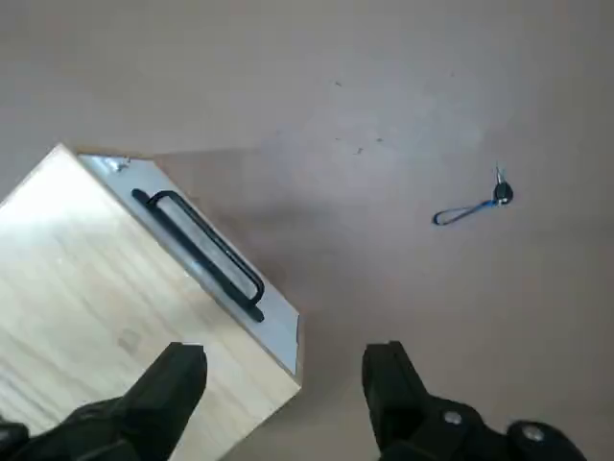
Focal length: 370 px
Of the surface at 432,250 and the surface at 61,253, the surface at 432,250 is lower.
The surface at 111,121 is 0.0 in above the floor.
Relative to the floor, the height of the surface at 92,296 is 8.3 in.
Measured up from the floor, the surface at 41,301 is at 8.3 in.
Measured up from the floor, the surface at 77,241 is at 8.2 in.
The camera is 22.5 in above the floor.
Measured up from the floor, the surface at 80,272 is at 8.3 in.
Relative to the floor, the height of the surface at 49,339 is 8.3 in.
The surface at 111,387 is 8.3 in above the floor.
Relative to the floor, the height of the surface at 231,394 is 8.3 in.
